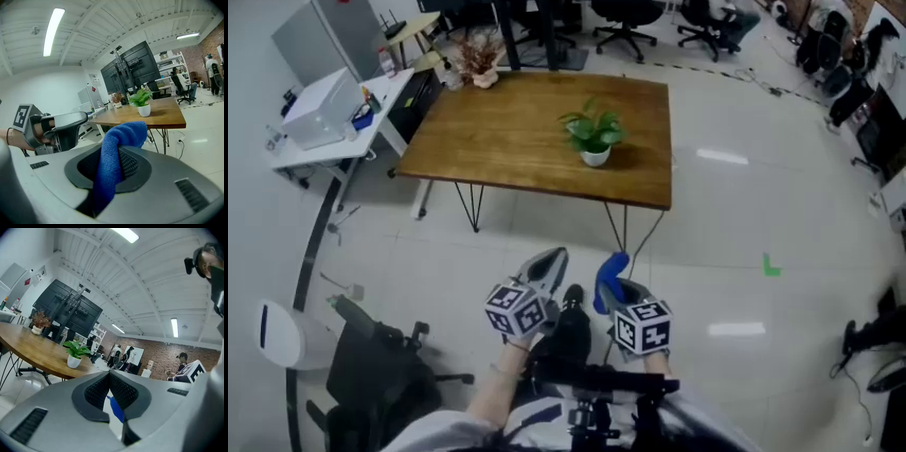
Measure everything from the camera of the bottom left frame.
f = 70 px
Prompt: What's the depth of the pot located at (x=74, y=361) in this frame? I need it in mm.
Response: 399

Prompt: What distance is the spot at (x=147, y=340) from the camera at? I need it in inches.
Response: 152.1

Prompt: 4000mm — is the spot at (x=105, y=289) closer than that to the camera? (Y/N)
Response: Y

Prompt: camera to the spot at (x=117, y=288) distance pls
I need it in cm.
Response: 197.3

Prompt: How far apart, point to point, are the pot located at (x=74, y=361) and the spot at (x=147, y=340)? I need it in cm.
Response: 423.8

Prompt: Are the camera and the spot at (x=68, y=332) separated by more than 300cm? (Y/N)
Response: N

